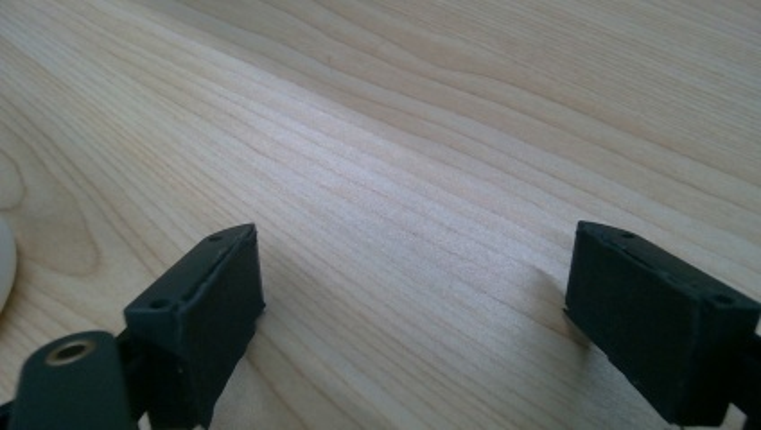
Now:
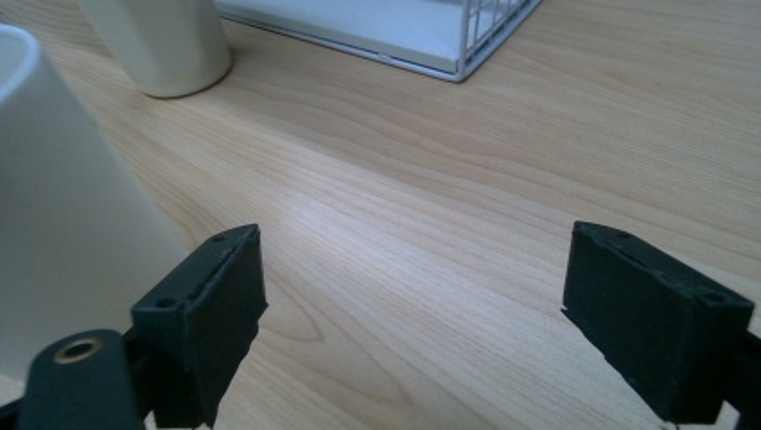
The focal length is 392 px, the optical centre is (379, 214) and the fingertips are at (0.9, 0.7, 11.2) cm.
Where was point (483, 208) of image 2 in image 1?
[463, 154]
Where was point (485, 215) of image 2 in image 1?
[465, 165]
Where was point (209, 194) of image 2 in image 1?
[59, 111]
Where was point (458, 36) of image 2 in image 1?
out of view
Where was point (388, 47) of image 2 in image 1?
out of view
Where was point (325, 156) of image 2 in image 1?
[241, 64]
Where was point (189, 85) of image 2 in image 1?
out of view
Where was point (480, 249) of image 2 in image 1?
[453, 218]
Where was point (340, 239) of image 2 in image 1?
[247, 190]
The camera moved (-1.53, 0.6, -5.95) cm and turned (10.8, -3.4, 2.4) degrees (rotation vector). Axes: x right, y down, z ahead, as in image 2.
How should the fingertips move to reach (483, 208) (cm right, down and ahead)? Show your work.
Same point in image 1: (463, 154)
Lens distortion: small
Without the rotation = (463, 154) rotated by (-10.8, 3.4, -2.4) degrees = (486, 224)
Disparity in y = 224 - 208 = 16 px
Pixels from centre = 224 - 214 = 10 px
Depth = (focal length · move down - pixels from centre · move ahead) / disparity = (392 · 0.6 - 10 · (-5.95)) / 16 = (235.2 - (-59.5)) / 16 = 294.7 / 16 = 18.4 cm
Right of the camera = (x - centre x) · depth / focal length = (483 - 379) · 18.4 / 392 = 4.9 cm
Down from the camera = (y - centre y) · depth / focal length = (208 - 214) · 18.4 / 392 = -0.3 cm
Offset = (right, down, depth) - fingertips = (4.9, -0.3, 18.4) - (0.9, 0.7, 11.2) = (4.0, -1.0, 7.2) cm
Between the fingers? no
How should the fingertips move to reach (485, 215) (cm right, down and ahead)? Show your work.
Same point in image 1: (465, 165)
Lens distortion: small
Without the rotation = (465, 165) rotated by (-10.8, 3.4, -2.4) degrees = (489, 235)
Disparity in y = 235 - 215 = 20 px
Pixels from centre = 235 - 214 = 21 px
Depth = (focal length · move down - pixels from centre · move ahead) / disparity = (392 · 0.6 - 21 · (-5.95)) / 20 = (235.2 - (-124.95)) / 20 = 360.15 / 20 = 18.0 cm
Right of the camera = (x - centre x) · depth / focal length = (485 - 379) · 18.0 / 392 = 4.9 cm
Down from the camera = (y - centre y) · depth / focal length = (215 - 214) · 18.0 / 392 = 0.0 cm
Offset = (right, down, depth) - fingertips = (4.9, 0.0, 18.0) - (0.9, 0.7, 11.2) = (4.0, -0.7, 6.8) cm
Between the fingers? no
